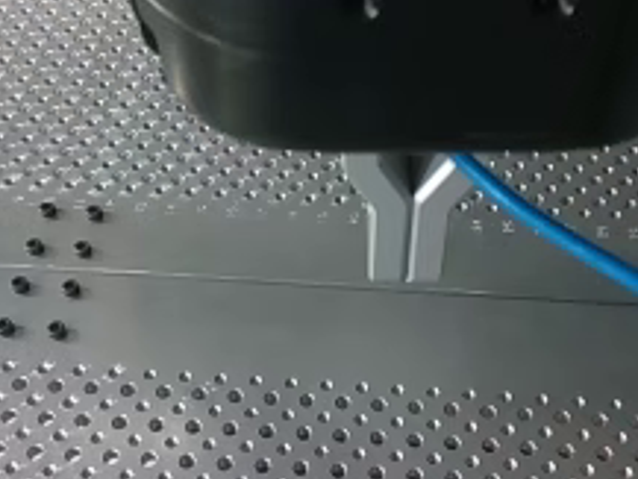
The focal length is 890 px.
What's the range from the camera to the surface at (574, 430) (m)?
0.482
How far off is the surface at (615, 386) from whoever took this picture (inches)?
19.6
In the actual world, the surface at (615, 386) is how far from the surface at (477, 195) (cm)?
15.7
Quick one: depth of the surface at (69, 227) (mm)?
573
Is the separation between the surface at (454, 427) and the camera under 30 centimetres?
No.
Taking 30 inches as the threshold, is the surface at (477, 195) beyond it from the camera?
No.
